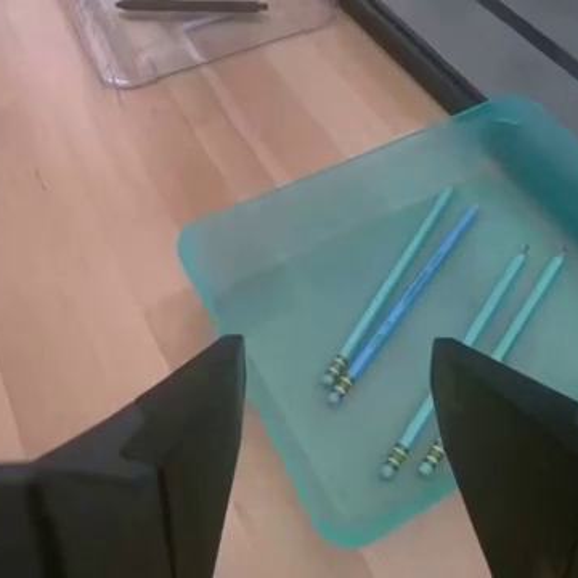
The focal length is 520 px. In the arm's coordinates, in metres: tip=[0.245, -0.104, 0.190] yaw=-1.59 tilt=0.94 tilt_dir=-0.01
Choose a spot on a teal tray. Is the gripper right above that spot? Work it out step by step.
Teal tray: at (575, 177)
Spot straight below the gripper: (308, 526)
Gap right in the picture ≈ 0.175 m
Gap up in the picture ≈ 0.201 m
Picture right, in the arm's axes = (cos(yaw), sin(yaw)) = (cos(-1.59), sin(-1.59)) = (-0.019, -1.000)
Picture up, in the arm's axes = (-sin(yaw), cos(yaw)) = (1.000, -0.019)
Move = gap right · picture right + gap up · picture up = 0.175 · (-0.019, -1.000) + 0.201 · (1.000, -0.019) = (0.198, -0.179) m
Goal = tip + move = (0.245, -0.104) + (0.198, -0.179) = (0.443, -0.283) m
Length of the move = √(0.198² + (-0.179)²) = 0.267 m
Lined up (within 0.02 m)? 0.267 ≥ 0.02, so no
